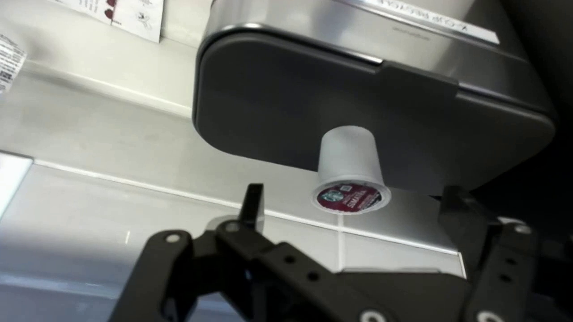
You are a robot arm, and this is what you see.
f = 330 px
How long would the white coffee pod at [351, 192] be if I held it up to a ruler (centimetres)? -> 6.1 centimetres
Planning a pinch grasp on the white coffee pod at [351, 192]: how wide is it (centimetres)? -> 4.0 centimetres
